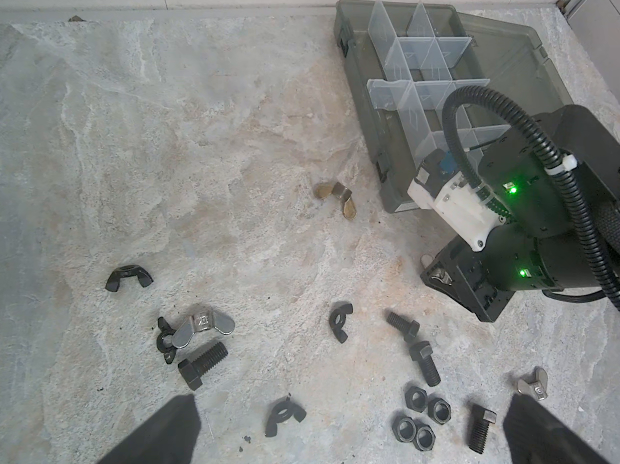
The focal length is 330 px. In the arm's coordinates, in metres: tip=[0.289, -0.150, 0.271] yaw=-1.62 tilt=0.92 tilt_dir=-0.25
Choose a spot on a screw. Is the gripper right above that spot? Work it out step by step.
Screw: pixel (196, 367)
Spot straight below the gripper: (280, 395)
Offset right in the image ≈ -0.077 m
Offset up in the image ≈ 0.023 m
Image right, in the arm's axes = (cos(yaw), sin(yaw)) = (cos(-1.62), sin(-1.62)) = (-0.049, -0.999)
Image up, in the arm's axes = (-sin(yaw), cos(yaw)) = (0.999, -0.049)
Move = offset right · image right + offset up · image up = -0.077 · (-0.049, -0.999) + 0.023 · (0.999, -0.049) = (0.027, 0.076) m
Target = tip + move = (0.289, -0.150) + (0.027, 0.076) = (0.316, -0.074) m
Length of the move = √(0.027² + 0.076²) = 0.081 m
Lined up (within 0.02 m)? 0.081 ≥ 0.02, so no
